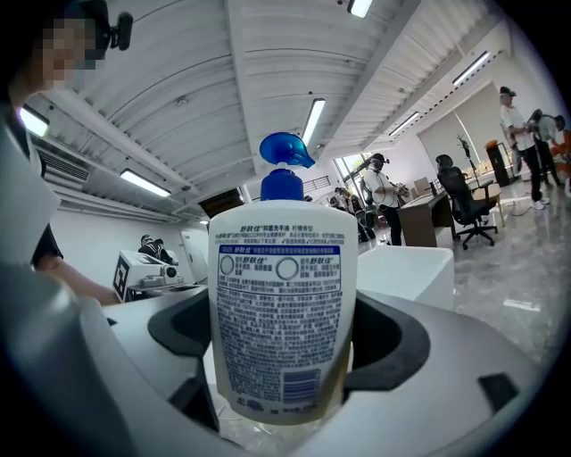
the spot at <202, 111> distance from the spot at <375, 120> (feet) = 13
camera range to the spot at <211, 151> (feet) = 7
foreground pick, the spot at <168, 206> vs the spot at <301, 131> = spot at <301, 131>
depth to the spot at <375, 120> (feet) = 9
